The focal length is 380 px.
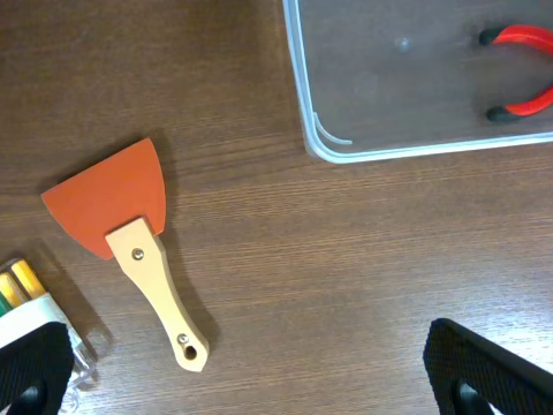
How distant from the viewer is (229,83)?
0.298 meters

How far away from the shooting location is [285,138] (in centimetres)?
30.1

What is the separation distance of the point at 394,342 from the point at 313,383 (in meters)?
0.074

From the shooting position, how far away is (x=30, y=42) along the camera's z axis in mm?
291

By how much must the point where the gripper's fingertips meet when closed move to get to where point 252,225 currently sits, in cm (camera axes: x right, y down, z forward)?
(-1.2, -2.0, 20.7)

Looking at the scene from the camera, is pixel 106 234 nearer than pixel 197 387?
Yes

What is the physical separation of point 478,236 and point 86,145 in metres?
0.325

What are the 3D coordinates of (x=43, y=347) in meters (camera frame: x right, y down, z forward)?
(-0.052, 0.031, 0.080)

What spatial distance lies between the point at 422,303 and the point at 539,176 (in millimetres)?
136

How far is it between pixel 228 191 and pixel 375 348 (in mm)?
174

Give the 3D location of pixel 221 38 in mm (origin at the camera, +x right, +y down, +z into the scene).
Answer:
(-44, -135, 296)

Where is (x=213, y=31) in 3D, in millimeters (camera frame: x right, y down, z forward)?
(-51, -141, 296)

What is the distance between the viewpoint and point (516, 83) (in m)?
0.305

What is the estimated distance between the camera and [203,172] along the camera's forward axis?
29.9 cm

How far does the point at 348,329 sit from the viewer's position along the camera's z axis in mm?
308

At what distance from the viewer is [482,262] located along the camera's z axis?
0.310 metres

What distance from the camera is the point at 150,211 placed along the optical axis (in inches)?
11.23

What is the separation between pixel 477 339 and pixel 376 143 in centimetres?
23.8

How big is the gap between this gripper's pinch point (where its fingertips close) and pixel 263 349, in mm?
228

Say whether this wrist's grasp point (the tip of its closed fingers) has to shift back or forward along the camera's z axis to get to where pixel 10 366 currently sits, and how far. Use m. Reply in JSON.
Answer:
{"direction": "back", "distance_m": 0.026}

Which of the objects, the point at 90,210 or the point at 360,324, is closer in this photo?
the point at 90,210

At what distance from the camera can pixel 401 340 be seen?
1.017 feet

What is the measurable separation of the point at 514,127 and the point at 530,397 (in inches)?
11.69

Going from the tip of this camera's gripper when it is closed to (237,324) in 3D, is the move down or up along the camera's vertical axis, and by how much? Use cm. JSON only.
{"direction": "down", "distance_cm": 6.2}
